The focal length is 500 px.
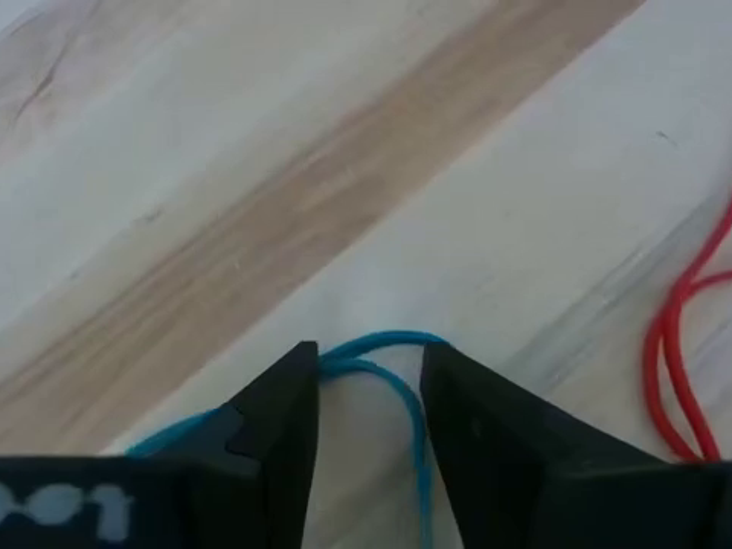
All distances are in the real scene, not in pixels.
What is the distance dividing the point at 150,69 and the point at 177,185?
0.035m

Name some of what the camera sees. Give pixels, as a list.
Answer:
- blue band [377,349]
- red band [676,308]

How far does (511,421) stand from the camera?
71 millimetres

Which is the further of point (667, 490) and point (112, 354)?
point (112, 354)

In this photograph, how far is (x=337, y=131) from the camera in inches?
4.52

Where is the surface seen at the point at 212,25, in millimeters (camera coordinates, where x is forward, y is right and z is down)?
(126, -40, -65)

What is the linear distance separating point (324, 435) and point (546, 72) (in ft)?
0.301

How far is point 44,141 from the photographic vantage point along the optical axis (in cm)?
12.5

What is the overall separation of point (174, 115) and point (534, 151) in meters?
0.086

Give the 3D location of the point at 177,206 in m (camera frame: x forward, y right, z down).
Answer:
(0.116, -0.045, -0.016)

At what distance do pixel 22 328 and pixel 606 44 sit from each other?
15.0 centimetres

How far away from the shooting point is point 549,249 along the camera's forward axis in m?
0.103

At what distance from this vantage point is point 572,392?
0.097m

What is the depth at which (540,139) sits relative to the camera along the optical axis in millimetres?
108

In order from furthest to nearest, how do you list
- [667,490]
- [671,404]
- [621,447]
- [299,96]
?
[299,96], [671,404], [621,447], [667,490]

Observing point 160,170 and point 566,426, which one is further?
point 160,170

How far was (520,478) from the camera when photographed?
66 millimetres

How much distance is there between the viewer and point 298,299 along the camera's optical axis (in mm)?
107
